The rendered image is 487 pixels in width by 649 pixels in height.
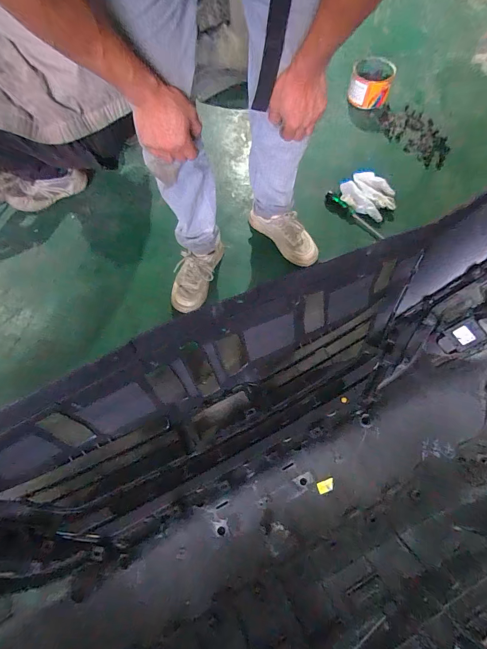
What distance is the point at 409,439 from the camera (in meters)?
0.763

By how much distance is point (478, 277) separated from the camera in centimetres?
75.9

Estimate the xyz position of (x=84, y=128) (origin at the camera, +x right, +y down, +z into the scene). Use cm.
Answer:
(-39.8, -48.9, 77.1)

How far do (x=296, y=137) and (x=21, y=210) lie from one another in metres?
0.978

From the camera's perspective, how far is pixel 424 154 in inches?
45.73

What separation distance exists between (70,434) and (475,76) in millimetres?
2098

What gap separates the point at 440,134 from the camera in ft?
3.963

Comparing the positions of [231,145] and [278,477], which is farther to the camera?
[231,145]

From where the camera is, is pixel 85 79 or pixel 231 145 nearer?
pixel 85 79

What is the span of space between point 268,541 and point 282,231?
0.824 metres

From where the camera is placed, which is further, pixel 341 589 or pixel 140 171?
pixel 140 171

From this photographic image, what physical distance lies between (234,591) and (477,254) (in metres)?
0.975

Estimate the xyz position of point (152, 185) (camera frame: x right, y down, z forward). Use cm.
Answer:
(-32.5, -49.8, 110.6)

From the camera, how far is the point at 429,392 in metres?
0.768

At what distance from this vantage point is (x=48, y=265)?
1.000 meters

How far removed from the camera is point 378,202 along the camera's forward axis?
105.4 cm

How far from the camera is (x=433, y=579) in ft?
1.985

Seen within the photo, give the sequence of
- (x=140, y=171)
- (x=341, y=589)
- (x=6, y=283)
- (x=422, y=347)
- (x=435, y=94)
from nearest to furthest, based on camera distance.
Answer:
(x=341, y=589), (x=422, y=347), (x=6, y=283), (x=140, y=171), (x=435, y=94)

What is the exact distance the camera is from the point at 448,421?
2.441 feet

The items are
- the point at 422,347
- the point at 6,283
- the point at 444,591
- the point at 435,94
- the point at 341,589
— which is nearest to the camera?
the point at 444,591

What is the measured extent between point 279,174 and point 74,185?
714mm

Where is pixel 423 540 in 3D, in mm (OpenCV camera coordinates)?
(388, 466, 666)

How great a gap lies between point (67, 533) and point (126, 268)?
2.358 feet
